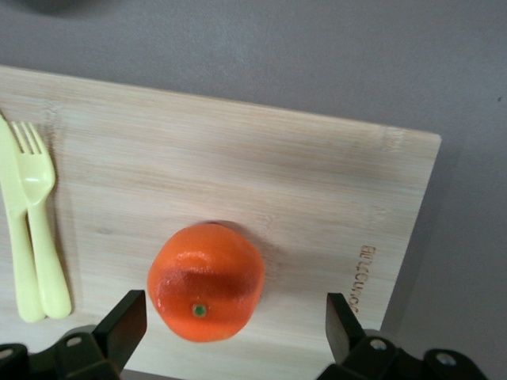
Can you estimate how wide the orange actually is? 6.9 centimetres.
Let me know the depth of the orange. 17.8 centimetres.
